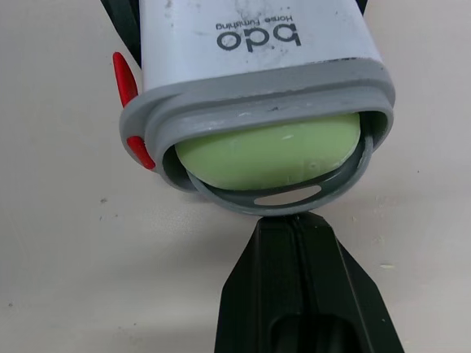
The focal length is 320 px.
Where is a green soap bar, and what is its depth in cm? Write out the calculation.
Pixel: (288, 154)
Edges: (187, 169), (357, 143)
Apparent span = √((357 − 187)² + (169 − 143)²) = 172 px
Real span ≈ 4.1 cm
Distance from the camera = focal length × real span / apparent span = 320 × 4.1 / 172 = 7.6 cm
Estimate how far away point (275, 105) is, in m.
0.068
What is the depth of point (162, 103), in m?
0.069
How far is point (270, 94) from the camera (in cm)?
6.7
